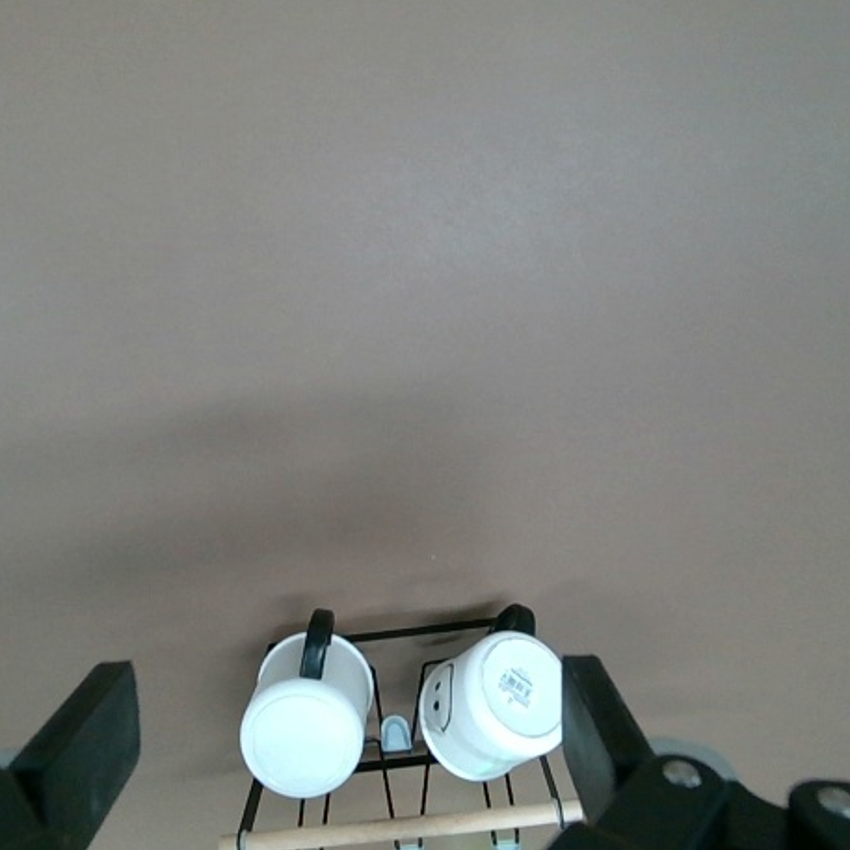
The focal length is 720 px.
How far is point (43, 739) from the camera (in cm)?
11.8
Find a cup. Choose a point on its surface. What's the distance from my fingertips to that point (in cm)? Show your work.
Where the fingertips would meet: at (351, 670), depth ≈ 16.4 cm
Cup: at (313, 694), depth ≈ 49.8 cm
Ahead = object depth − fingertip depth = 49.8 − 16.4 = 33.4 cm
Right of the fingertips ≈ -4.9 cm
Down from the fingertips ≈ 13.9 cm
Total distance = √(ahead² + right² + down²) = √(33.4² + (-4.9)² + 13.9²) = 36.5 cm
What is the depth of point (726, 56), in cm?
56.3
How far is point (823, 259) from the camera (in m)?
0.591
